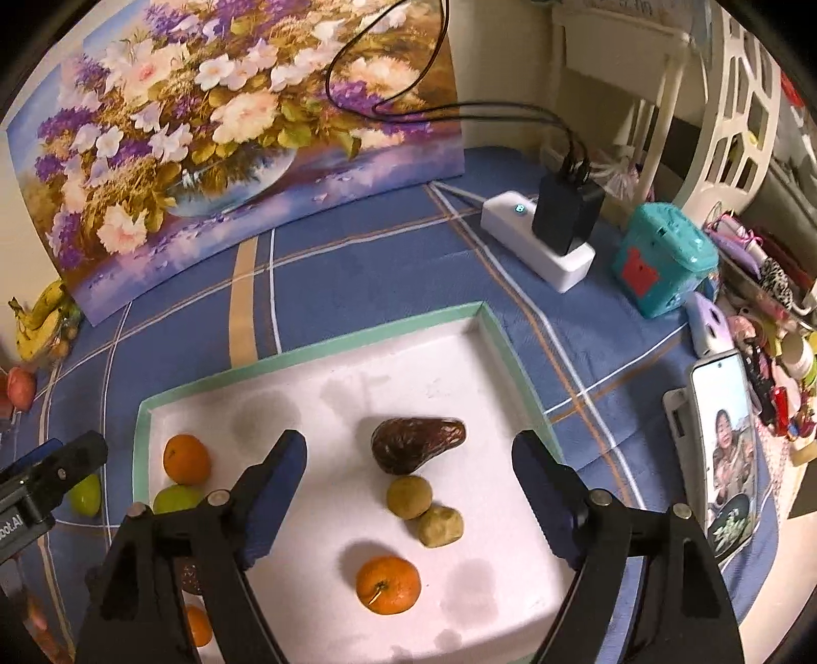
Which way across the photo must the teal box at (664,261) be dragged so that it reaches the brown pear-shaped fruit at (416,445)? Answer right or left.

left

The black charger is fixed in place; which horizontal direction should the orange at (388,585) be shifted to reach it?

right

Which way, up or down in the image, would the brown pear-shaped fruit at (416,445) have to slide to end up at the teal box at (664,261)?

up

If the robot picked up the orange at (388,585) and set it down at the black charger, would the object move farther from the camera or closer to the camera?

farther

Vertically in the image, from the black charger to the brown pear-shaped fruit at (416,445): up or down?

down

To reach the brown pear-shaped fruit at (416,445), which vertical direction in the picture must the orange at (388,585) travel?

up

